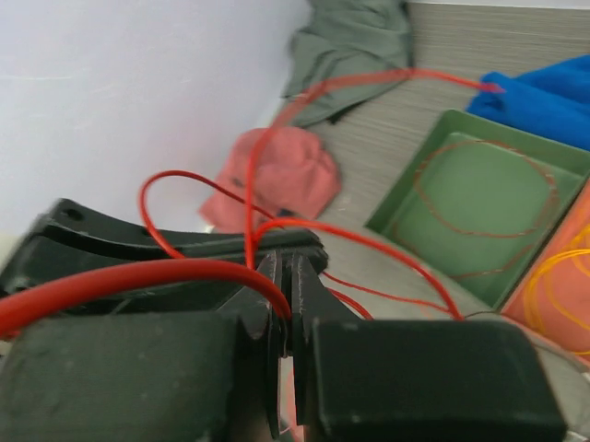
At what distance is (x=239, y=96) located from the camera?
72.6 centimetres

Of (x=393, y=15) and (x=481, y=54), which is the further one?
(x=393, y=15)

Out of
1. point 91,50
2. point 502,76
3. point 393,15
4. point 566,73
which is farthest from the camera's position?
point 393,15

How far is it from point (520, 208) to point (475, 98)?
167mm

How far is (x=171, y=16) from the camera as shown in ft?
1.89

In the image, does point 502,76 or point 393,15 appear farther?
point 393,15

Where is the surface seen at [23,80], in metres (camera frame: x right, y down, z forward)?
(-0.370, -0.190, 0.484)

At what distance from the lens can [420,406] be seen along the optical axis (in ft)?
0.10

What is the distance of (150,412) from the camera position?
0.097 ft

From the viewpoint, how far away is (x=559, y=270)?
403 millimetres

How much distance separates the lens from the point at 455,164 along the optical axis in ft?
1.65

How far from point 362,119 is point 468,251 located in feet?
0.92

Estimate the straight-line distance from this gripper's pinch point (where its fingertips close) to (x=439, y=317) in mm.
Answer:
375

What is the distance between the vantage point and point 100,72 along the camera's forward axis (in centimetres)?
54.1

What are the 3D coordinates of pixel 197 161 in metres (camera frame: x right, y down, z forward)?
(-0.198, -0.118, 0.723)

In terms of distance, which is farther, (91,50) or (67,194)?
(67,194)

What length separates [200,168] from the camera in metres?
0.74

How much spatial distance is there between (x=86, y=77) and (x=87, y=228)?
1.604 feet

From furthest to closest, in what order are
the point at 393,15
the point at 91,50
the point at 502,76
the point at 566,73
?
the point at 393,15 → the point at 91,50 → the point at 502,76 → the point at 566,73

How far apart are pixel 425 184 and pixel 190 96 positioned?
44.0 cm

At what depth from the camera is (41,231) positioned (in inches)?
5.72

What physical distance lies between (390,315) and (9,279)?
0.44m

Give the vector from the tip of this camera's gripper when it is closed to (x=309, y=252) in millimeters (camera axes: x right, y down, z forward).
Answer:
(9, -3, 24)

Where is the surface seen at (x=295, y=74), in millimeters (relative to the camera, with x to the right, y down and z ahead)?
(-2, -280, 688)

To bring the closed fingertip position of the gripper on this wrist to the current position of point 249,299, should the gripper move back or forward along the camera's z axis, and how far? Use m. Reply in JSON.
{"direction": "back", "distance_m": 0.055}

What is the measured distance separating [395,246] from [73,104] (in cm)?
51.9

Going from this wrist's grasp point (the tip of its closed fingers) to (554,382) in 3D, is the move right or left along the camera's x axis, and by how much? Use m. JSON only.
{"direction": "right", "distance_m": 0.025}
